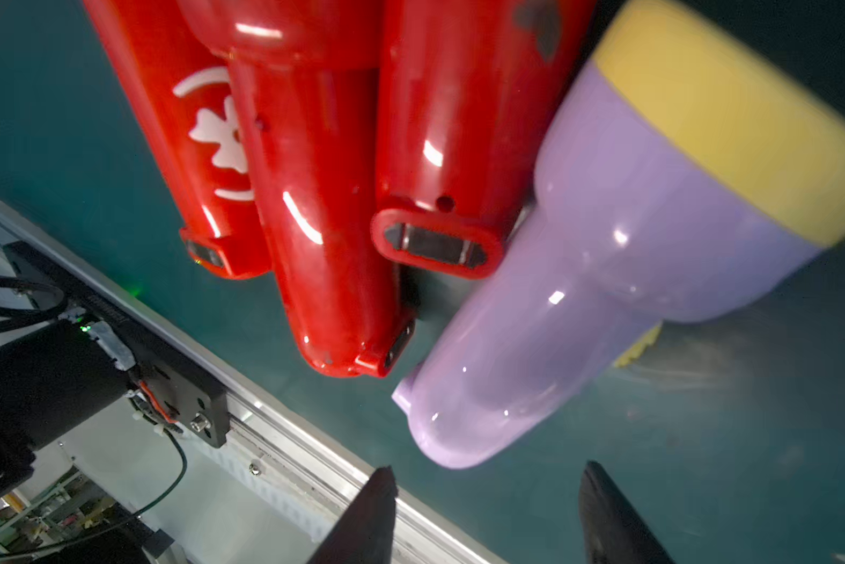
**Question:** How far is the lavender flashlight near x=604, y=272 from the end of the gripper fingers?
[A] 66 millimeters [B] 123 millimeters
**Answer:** [A]

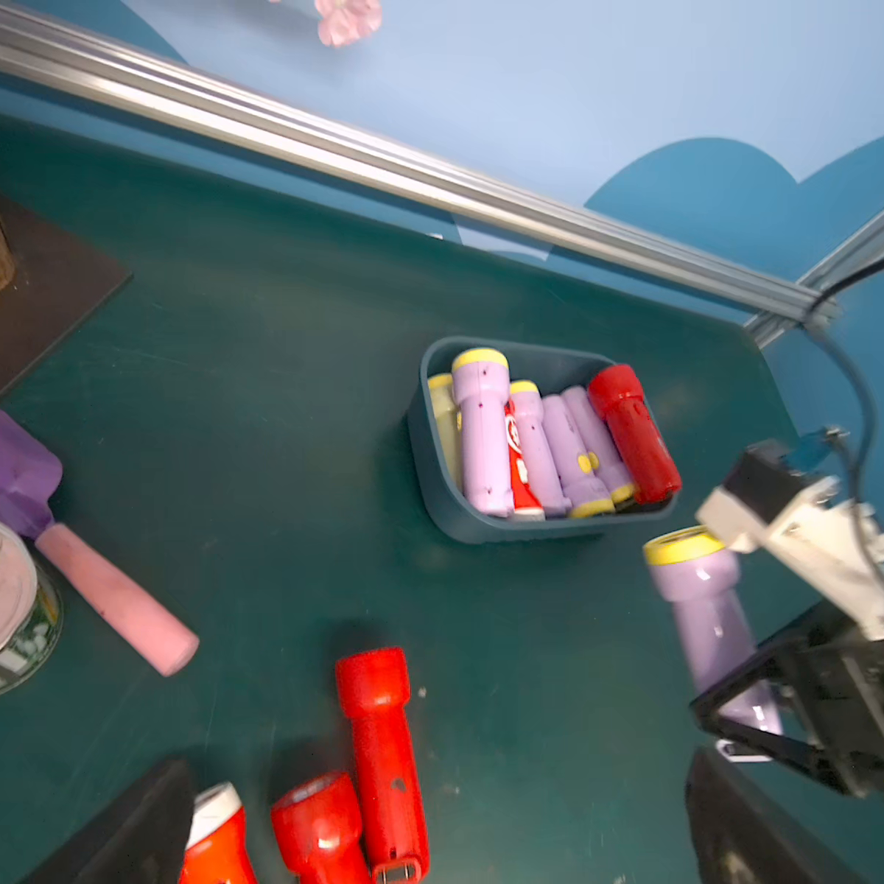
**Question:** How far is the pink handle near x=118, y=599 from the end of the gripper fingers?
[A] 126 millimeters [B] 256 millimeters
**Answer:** [B]

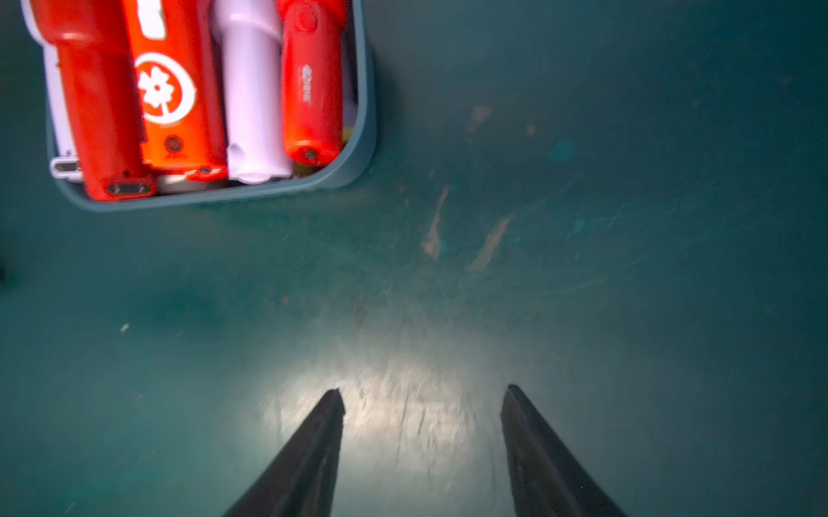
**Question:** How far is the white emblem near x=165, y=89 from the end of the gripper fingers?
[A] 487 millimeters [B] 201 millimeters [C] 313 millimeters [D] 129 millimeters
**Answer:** [B]

